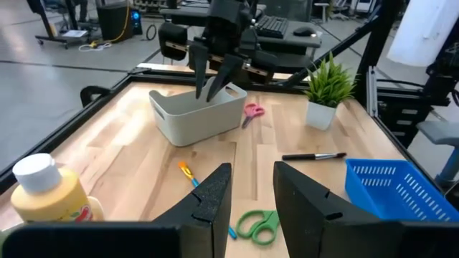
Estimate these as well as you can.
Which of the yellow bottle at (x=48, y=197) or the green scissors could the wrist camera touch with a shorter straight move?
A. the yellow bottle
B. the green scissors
A
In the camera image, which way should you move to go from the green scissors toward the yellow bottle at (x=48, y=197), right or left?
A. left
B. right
A
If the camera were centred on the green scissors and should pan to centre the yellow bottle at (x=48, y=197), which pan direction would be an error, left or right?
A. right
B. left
A
